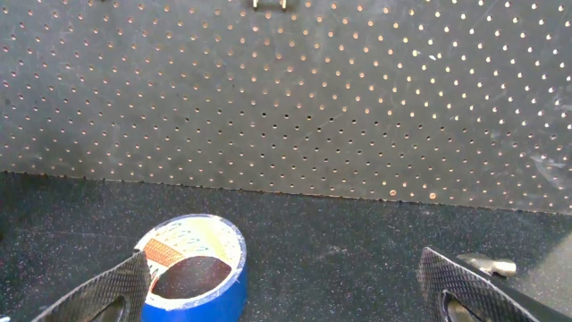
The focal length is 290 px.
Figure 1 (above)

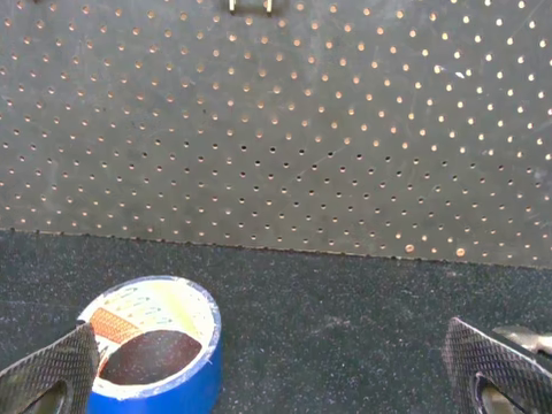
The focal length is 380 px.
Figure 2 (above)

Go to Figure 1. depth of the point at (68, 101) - 342 millimetres
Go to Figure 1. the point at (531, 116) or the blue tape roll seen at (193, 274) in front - the blue tape roll seen at (193, 274)
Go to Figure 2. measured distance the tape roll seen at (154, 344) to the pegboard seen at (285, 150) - 190 millimetres
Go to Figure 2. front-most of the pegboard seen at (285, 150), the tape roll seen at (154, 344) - the tape roll
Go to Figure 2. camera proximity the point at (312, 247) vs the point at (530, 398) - the point at (530, 398)
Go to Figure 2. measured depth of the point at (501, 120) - 319 millimetres
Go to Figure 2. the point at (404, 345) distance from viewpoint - 287 millimetres
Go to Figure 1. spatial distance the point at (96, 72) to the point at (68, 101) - 55 millimetres
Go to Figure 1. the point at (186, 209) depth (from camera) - 345 millimetres
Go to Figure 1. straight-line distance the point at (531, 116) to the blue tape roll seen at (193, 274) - 395 millimetres
